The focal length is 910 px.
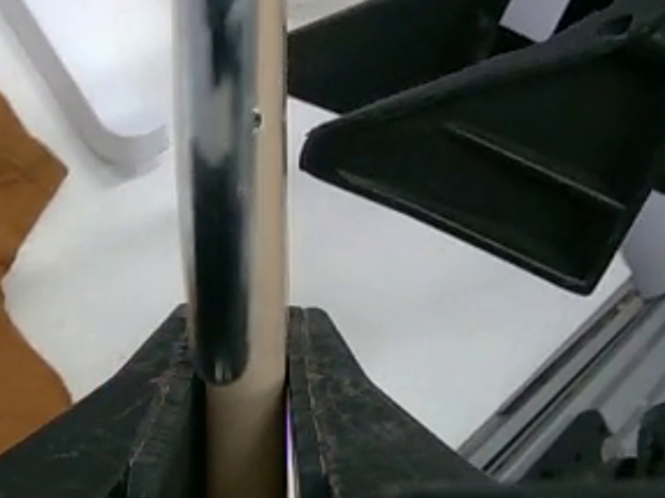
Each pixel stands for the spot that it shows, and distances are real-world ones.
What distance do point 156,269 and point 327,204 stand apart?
13.5 centimetres

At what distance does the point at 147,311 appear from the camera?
0.427 meters

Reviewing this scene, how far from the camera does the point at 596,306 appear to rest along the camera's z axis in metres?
0.707

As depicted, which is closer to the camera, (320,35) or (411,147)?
(411,147)

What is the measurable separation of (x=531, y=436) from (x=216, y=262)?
507 millimetres

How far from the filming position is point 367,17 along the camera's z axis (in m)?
0.306

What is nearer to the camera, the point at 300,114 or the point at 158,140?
the point at 158,140

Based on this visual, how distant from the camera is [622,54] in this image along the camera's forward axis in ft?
0.724

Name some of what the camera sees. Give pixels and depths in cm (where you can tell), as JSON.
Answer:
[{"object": "metal hook wire", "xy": [214, 3]}, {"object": "bar", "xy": [246, 466], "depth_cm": 11.5}]

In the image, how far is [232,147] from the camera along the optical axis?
0.113m

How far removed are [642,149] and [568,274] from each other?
3.6 cm

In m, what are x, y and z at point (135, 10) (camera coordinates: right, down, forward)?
(-0.108, -0.130, 0.487)

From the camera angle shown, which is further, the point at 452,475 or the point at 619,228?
the point at 619,228

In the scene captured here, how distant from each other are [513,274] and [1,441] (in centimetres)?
39.5

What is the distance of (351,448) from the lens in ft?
0.285

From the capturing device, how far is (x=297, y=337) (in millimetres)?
125

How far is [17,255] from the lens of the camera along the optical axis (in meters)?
0.391

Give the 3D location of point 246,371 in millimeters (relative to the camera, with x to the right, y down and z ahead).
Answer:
(-11, 15, 115)
